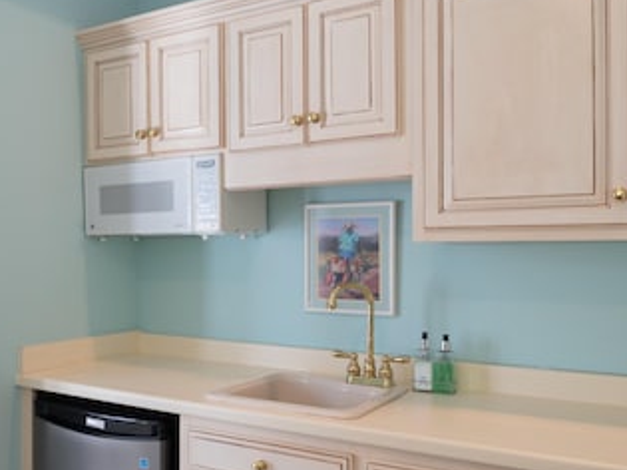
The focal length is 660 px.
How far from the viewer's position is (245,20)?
6.97 feet

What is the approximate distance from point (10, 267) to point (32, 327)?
23 centimetres

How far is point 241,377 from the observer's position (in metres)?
2.20

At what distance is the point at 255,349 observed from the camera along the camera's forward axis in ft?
8.01

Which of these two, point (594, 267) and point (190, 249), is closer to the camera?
point (594, 267)

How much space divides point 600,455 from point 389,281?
0.91 m

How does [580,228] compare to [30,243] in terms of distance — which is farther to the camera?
[30,243]

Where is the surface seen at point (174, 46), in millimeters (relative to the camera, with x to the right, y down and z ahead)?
(-485, -647, 2246)

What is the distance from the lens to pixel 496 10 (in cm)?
179

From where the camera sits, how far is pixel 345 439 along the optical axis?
1605mm

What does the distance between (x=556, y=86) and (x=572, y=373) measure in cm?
82

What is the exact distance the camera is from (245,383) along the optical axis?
205 centimetres

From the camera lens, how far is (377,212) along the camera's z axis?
7.40ft

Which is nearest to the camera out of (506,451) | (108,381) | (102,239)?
(506,451)

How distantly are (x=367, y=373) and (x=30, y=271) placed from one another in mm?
1202

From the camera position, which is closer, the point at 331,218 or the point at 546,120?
the point at 546,120

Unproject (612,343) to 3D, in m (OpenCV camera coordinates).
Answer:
(0.82, 0.31, 1.96)

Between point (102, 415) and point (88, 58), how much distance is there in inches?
52.9

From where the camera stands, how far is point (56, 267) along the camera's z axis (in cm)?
230

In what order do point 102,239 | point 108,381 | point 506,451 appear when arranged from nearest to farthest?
point 506,451
point 108,381
point 102,239

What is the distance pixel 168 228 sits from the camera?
225cm

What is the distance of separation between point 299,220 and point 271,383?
0.59 metres

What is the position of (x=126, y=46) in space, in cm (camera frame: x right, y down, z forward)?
(-68, -68, 235)
